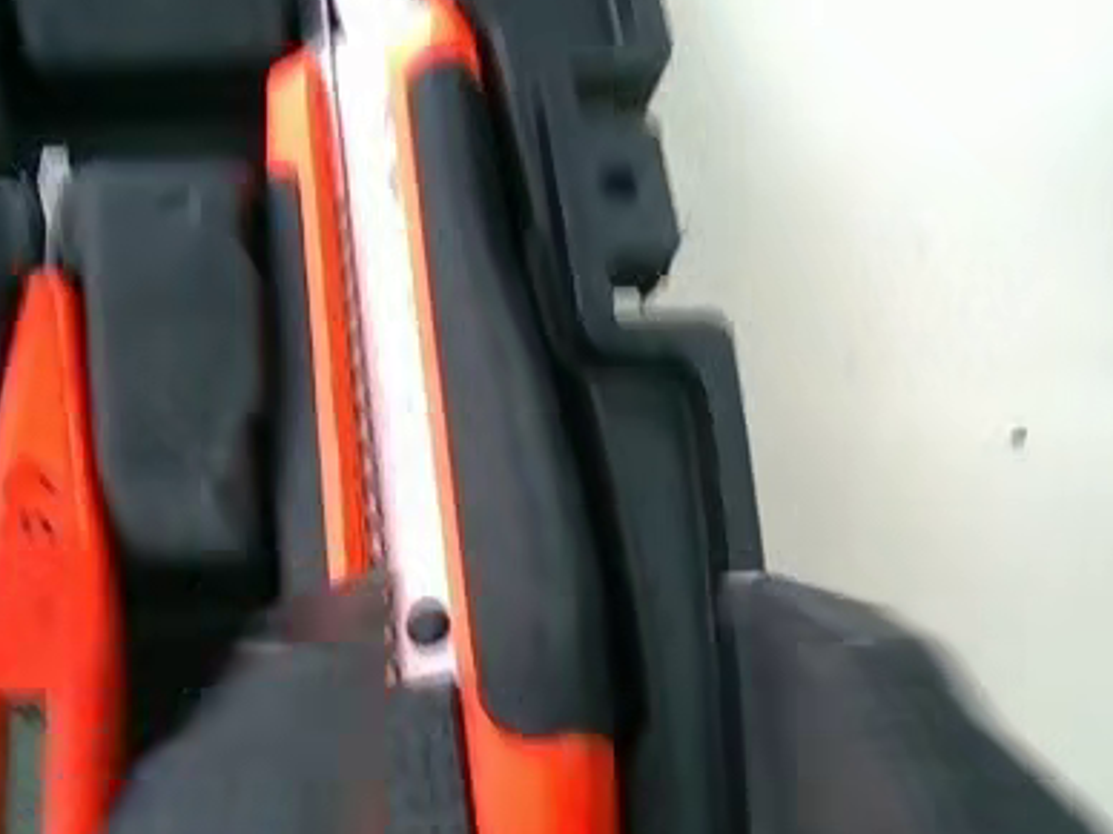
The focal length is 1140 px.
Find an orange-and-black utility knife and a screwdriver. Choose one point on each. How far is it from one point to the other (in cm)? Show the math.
Orange-and-black utility knife: pixel (448, 471), depth ≈ 12.2 cm
Screwdriver: pixel (27, 772), depth ≈ 11.7 cm
Difference in the image plane ≈ 5.4 cm
Depth difference = 12.2 - 11.7 = 0.5 cm
Distance = sqrt(difference in the image plane^2 + depth difference^2) = sqrt(5.4^2 + 0.5^2) = 5.4 cm
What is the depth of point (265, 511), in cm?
13.2
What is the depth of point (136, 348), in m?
0.131
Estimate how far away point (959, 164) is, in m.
0.176
